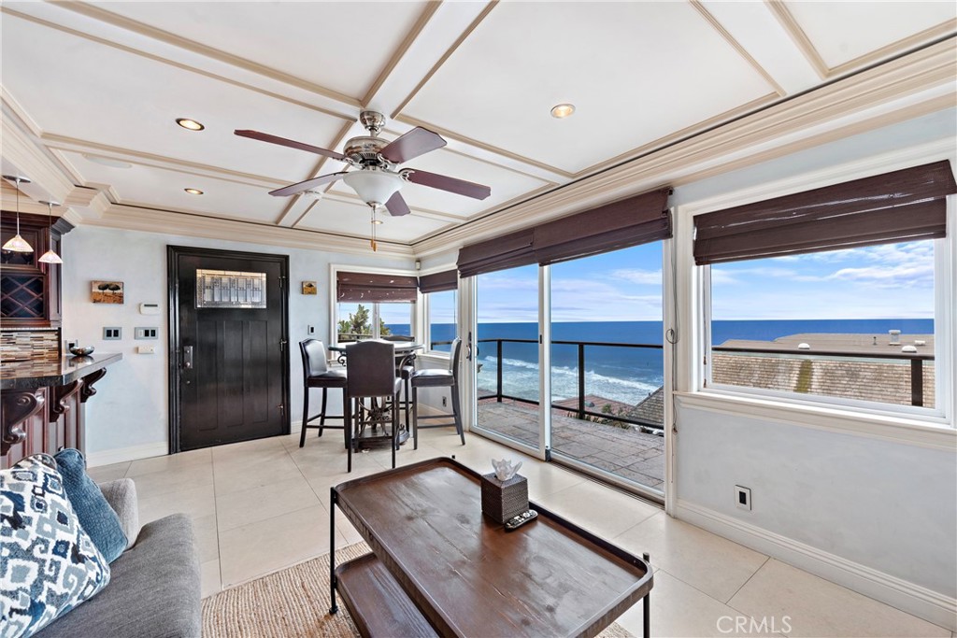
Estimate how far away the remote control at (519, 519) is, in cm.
160.6
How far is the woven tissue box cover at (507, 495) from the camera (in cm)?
163.4
